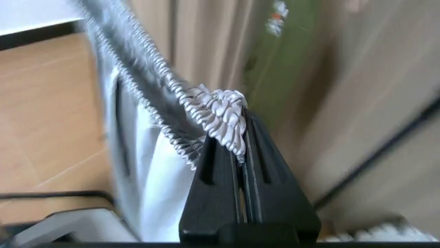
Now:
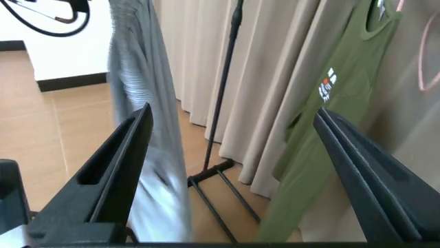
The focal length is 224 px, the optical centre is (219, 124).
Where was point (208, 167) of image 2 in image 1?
hidden
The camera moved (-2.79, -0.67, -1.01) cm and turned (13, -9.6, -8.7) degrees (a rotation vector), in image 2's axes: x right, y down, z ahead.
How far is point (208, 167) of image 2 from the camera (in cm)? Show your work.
Match in image 1: hidden, so can't triangulate
Estimated depth ≈ 120.7 cm
